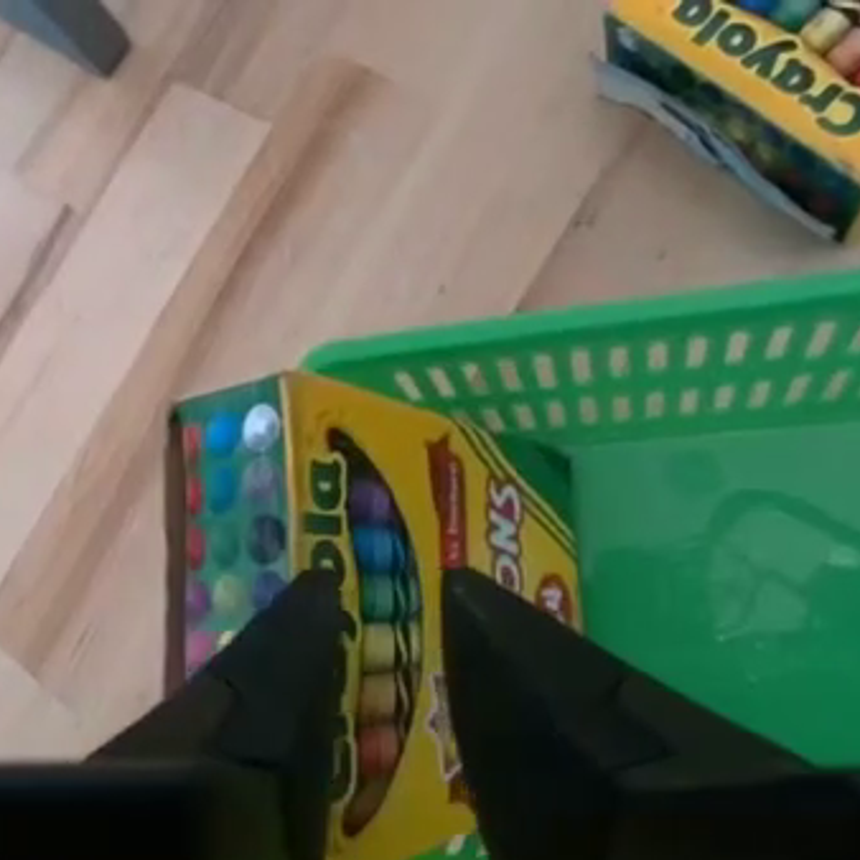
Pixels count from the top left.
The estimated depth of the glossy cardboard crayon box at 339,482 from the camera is four inches.
